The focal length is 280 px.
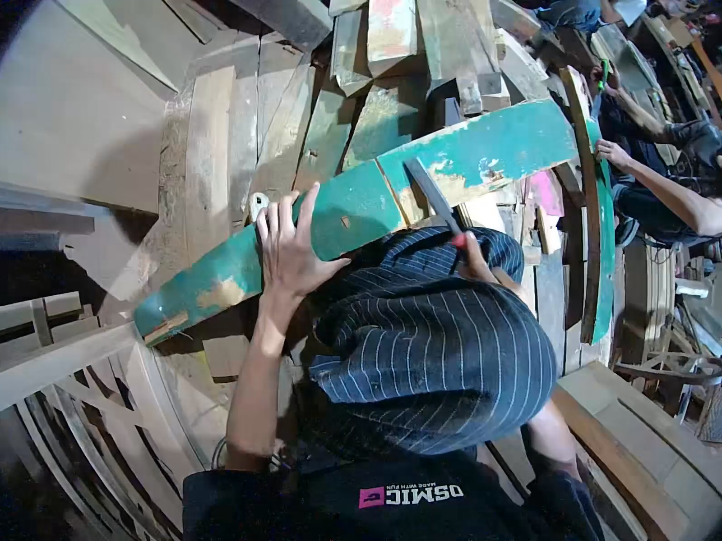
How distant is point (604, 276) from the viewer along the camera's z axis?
0.582m

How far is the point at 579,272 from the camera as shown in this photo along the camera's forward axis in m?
0.718

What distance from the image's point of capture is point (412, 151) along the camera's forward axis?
1.085ft

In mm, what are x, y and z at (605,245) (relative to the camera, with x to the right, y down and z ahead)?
(710, -71, 573)

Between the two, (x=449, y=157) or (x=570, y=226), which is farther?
(x=570, y=226)

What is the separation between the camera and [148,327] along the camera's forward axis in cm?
46.6

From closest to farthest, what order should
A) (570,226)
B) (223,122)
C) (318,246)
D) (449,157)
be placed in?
(449,157)
(318,246)
(223,122)
(570,226)

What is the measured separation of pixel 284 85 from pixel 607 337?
136.5 cm

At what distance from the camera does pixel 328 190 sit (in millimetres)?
362

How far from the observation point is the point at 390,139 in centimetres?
40.7

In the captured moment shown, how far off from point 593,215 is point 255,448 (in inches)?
38.04

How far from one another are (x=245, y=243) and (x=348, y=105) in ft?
1.135

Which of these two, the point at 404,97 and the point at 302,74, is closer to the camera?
the point at 404,97

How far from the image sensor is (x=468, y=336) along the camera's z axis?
16.3 centimetres

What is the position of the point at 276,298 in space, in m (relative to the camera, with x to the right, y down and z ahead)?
(-0.108, 0.036, 0.345)

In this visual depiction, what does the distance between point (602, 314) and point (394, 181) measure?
0.755 m

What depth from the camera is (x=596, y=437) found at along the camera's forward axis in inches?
15.20

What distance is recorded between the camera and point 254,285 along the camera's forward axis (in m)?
0.403

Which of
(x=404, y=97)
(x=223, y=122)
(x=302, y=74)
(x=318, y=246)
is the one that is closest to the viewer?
(x=318, y=246)

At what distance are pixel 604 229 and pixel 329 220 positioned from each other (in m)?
0.783

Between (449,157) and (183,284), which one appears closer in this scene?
(449,157)

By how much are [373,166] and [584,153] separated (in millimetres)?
739

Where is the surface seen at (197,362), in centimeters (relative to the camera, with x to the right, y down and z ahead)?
(-40.1, 22.4, 56.6)
